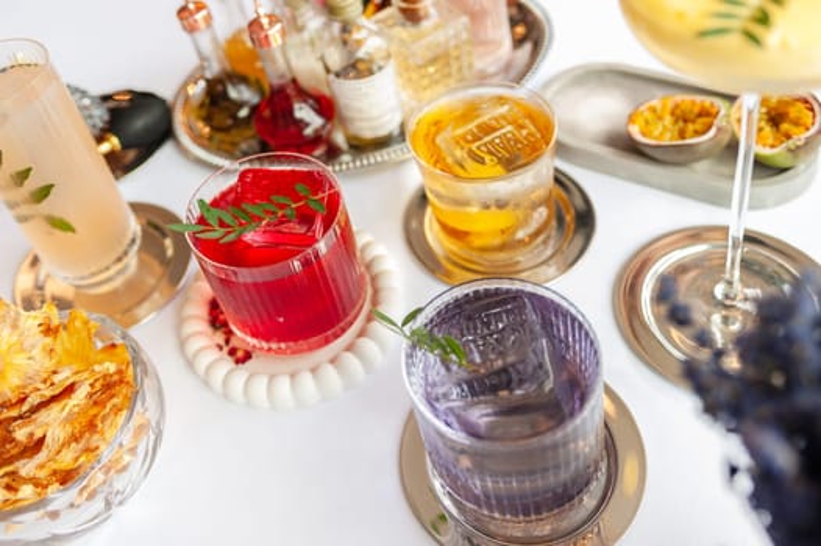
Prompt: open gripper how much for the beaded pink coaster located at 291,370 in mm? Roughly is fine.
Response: 113mm

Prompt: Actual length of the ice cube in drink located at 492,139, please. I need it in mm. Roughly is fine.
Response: 58mm

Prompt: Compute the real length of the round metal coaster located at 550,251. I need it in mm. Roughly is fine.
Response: 102mm

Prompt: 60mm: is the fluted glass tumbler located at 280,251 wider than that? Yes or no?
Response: yes

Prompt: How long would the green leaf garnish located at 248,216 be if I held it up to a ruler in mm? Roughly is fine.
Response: 86mm

